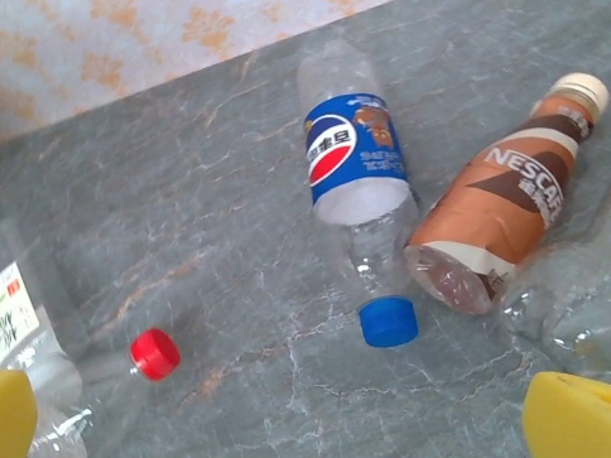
[INFO] d(the brown-label bottle at column 506, row 207, the blue-label bottle at column 355, row 182): 89mm
[INFO] d(the spot at column 332, row 196, the spot at column 302, row 192): 85mm
[INFO] d(the spot at column 369, row 435, the spot at column 605, row 9): 341mm
[INFO] d(the spot at column 52, row 364, the spot at column 475, row 270): 296mm
